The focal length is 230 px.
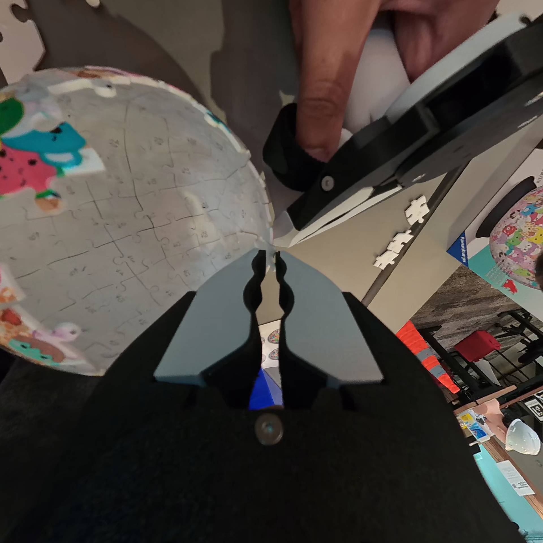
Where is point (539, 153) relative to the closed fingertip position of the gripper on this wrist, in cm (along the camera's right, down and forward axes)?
(30.0, -12.1, 11.2)

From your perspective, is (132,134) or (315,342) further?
(132,134)

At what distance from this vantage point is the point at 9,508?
15.7 cm

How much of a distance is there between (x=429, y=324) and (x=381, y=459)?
3.099 metres

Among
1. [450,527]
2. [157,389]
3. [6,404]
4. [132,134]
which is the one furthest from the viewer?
[6,404]

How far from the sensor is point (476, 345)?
3.358 m

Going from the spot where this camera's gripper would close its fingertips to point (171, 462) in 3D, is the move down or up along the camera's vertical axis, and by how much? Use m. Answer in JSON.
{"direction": "down", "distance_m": 0.047}

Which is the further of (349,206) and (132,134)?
(349,206)

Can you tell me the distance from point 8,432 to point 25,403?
20mm

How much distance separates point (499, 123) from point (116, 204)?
0.575 feet

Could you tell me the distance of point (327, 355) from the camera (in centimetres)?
6.9

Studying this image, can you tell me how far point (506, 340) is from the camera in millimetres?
4001

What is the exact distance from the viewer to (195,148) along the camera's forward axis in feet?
0.402

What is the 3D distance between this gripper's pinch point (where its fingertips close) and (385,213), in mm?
180

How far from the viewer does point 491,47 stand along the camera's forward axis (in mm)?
62

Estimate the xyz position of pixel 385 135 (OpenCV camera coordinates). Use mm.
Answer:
(38, -46, 77)

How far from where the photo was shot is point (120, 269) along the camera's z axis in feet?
0.437

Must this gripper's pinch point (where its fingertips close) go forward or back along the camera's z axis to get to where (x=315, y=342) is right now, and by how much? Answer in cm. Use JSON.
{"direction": "back", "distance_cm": 7.0}

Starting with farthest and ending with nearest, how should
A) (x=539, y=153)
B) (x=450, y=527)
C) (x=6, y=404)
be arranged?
(x=539, y=153) → (x=6, y=404) → (x=450, y=527)

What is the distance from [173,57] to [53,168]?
117 mm

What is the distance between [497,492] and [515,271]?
21.676 feet

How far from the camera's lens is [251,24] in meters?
0.126

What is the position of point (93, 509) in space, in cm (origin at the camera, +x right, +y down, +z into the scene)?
(-3.0, 4.0, 3.9)

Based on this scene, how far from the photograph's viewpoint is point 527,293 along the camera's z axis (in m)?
0.269

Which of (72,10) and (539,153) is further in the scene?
(539,153)

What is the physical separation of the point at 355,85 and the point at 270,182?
6.6cm

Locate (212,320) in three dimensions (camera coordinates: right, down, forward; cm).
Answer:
(-2.1, 1.7, 8.0)
